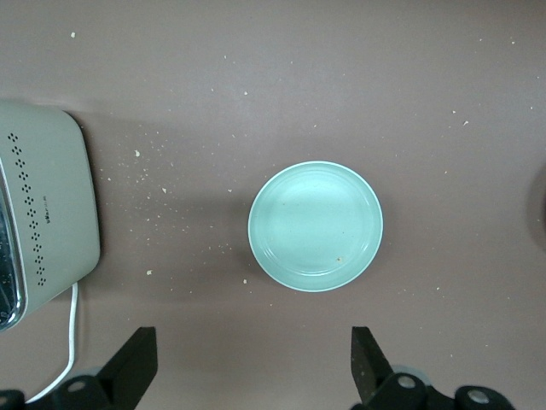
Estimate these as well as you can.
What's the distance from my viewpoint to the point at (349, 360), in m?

0.56m.

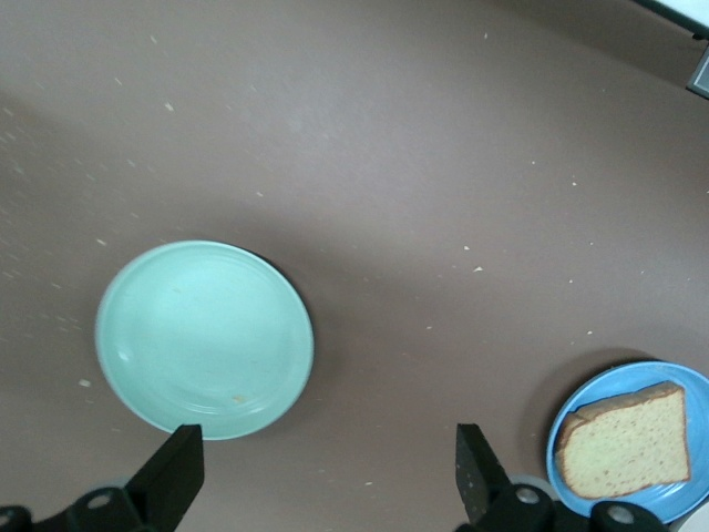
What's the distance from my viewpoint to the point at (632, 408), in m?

0.44m.

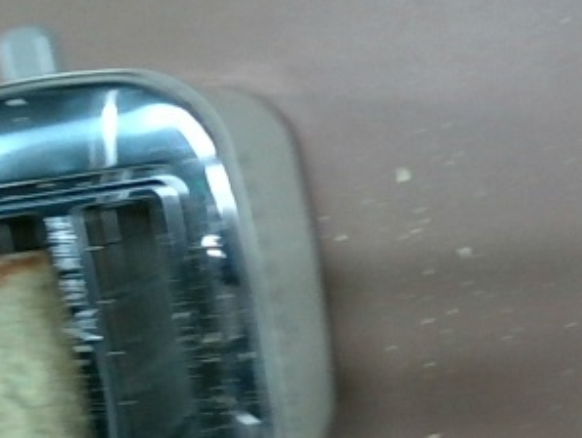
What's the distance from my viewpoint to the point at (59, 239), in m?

0.35m.

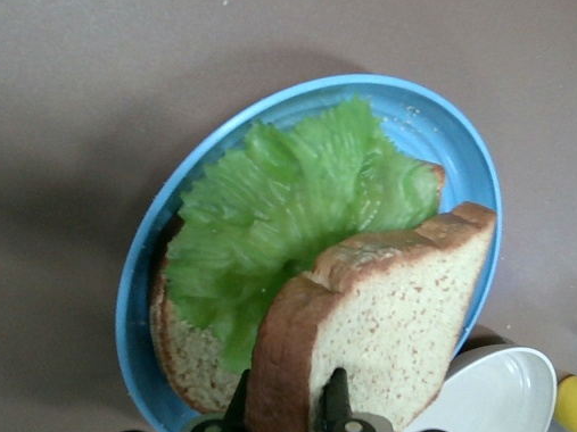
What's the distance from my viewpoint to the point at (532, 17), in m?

0.23m.

